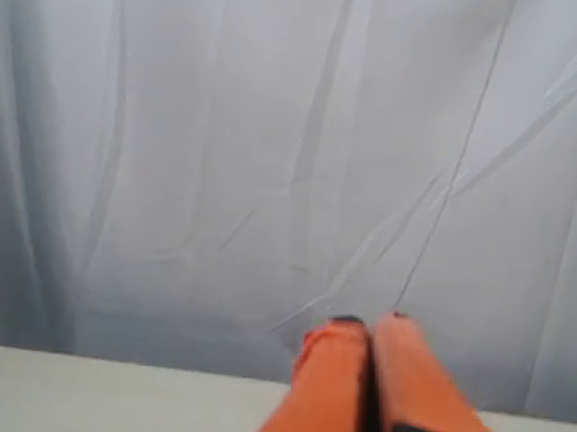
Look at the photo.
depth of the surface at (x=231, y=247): 78.3 centimetres
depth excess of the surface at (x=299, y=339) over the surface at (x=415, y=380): 71.5 centimetres
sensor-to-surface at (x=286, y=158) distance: 76.3 centimetres
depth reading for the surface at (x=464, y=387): 82.8 centimetres
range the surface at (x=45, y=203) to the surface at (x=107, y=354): 16.9 centimetres
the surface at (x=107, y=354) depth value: 81.0 centimetres
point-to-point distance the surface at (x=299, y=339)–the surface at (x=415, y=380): 72.3 centimetres
